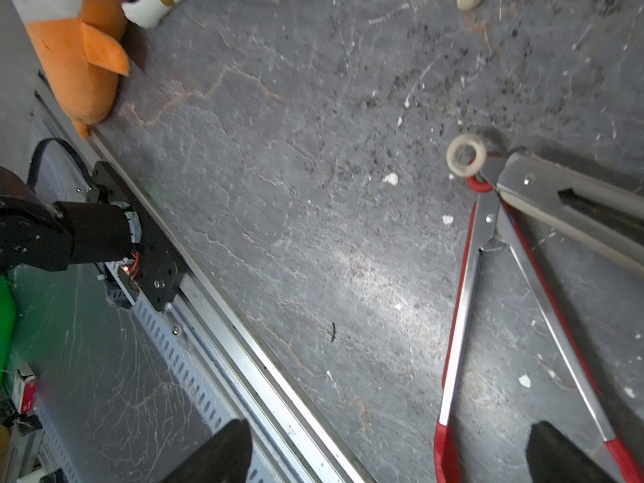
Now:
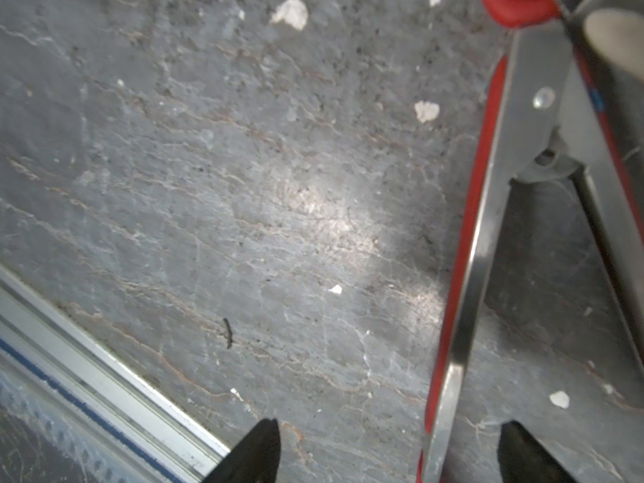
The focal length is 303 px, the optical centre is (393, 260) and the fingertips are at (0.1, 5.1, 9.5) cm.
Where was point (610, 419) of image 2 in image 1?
[556, 396]
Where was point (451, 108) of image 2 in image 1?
[458, 218]
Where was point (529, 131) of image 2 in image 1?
[485, 229]
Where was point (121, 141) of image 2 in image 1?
[301, 226]
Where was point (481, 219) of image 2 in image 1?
[467, 266]
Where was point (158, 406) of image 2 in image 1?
[277, 384]
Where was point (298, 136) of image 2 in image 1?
[387, 228]
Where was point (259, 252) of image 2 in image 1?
[359, 284]
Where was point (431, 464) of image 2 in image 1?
[442, 417]
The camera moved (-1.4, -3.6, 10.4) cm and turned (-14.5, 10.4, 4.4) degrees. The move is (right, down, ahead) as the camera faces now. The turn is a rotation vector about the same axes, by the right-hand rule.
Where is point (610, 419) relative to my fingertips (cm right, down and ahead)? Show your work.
Same point in image 1: (556, 396)
Lens distortion: small
With the camera's turn undone = (556, 396) rotated by (14.5, -10.4, -4.4) degrees = (488, 296)
Parallax in y = 296 − 419 = -123 px
Pixels from centre = 296 − 260 = 36 px
Depth = (focal length × move down − pixels from centre × move ahead) ÷ parallax = (303 × (-3.6) − 36 × 10.4) ÷ (-123) = (-1090.8 − 374.4) ÷ (-123) = -1465.2 ÷ (-123) = 11.9 cm
Right of the camera ≈ 8.6 cm
Down from the camera ≈ 5.8 cm
Offset = (right, down, depth) − fingertips = (8.6, 5.8, 11.9) − (0.1, 5.1, 9.5) = (8.5, 0.7, 2.4) cm
Between the fingers? no
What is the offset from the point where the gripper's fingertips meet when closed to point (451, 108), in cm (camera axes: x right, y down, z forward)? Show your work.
Same point in image 1: (458, 218)
Lens distortion: small
With the camera's turn undone = (458, 218) rotated by (14.5, -10.4, -4.4) degrees = (398, 134)
Parallax in x = 398 − 451 = -53 px
Pixels from centre = 398 − 393 = 5 px
Depth = (focal length × move right − pixels from centre × move ahead) ÷ parallax = (303 × (-1.4) − 5 × 10.4) ÷ (-53) = (-424.2 − 52) ÷ (-53) = -476.2 ÷ (-53) = 9.0 cm
Right of the camera ≈ 1.7 cm
Down from the camera ≈ -4.2 cm
Offset = (right, down, depth) − fingertips = (1.7, -4.2, 9.0) − (0.1, 5.1, 9.5) = (1.6, -9.3, -0.5) cm
Between the fingers? no
